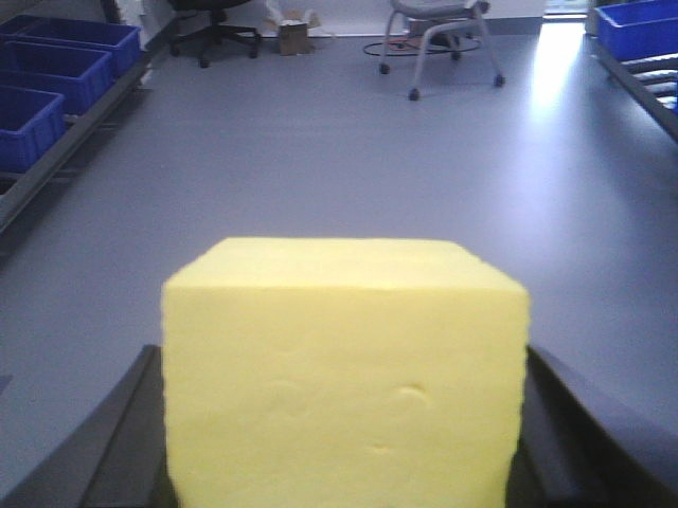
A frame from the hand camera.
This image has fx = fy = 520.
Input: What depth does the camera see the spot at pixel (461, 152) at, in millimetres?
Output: 2303 millimetres
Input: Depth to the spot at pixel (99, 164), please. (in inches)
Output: 94.7 inches
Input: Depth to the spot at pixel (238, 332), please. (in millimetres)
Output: 79 millimetres
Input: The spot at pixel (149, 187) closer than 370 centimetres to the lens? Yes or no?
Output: Yes
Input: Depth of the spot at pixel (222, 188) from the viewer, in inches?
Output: 85.6 inches
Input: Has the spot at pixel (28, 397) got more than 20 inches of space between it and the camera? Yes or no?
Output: Yes
